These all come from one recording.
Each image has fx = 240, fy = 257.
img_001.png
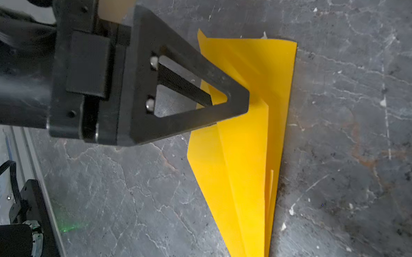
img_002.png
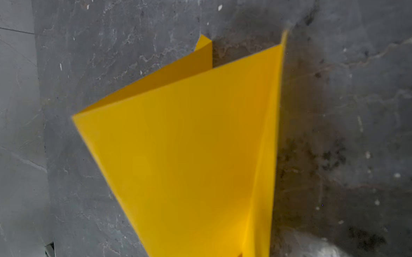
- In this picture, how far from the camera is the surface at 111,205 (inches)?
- 11 inches
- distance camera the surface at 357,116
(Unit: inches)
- 3 inches
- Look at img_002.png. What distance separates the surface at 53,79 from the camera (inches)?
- 16 inches
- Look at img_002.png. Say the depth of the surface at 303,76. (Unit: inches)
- 4 inches
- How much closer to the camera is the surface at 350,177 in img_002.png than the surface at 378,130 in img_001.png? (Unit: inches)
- 2 inches
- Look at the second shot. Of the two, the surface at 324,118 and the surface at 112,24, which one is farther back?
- the surface at 112,24
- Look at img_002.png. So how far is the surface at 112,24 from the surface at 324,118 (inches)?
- 9 inches
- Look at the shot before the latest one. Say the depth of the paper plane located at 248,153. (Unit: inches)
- 7 inches
